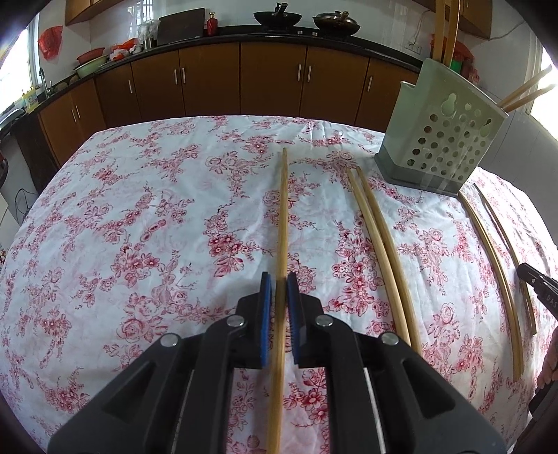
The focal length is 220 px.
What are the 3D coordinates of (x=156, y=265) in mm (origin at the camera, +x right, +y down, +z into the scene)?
(-85, 26, 132)

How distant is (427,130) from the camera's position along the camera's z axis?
0.518 ft

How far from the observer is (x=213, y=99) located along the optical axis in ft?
3.772

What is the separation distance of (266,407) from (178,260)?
0.109 m

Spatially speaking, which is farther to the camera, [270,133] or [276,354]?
[270,133]

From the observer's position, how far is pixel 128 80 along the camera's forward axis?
934 mm

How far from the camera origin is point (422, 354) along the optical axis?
0.100 metres

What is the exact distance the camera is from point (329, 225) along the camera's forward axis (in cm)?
16.7

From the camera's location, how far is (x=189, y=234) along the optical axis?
0.151 metres

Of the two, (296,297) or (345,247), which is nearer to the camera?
(296,297)

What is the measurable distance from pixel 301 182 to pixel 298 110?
1255 millimetres

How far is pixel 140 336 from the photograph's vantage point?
0.100 m

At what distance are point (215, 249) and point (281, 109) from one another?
1328 millimetres

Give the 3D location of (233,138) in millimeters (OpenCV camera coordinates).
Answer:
(-54, -109, 242)

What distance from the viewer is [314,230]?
162 millimetres

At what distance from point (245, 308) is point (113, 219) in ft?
0.509

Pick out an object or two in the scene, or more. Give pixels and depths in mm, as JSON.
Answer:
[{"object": "long wooden chopstick", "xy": [283, 217], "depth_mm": 165}, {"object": "pale green perforated utensil holder", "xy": [443, 140], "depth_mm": 159}]
